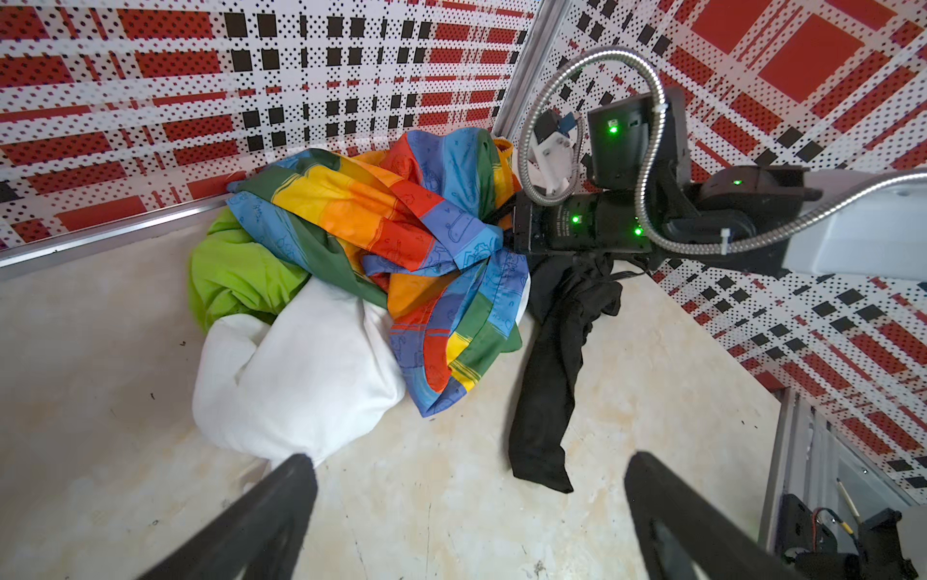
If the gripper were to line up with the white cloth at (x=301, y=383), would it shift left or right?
left
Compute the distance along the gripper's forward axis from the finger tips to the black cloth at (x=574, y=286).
352mm
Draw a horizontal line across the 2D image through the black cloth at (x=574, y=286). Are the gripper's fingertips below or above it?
below
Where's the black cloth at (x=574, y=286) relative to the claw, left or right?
right
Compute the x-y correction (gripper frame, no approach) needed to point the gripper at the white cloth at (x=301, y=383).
140mm to the left and 103mm down
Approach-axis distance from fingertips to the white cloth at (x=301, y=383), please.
151mm
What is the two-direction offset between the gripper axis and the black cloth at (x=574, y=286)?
155mm to the right and 121mm down
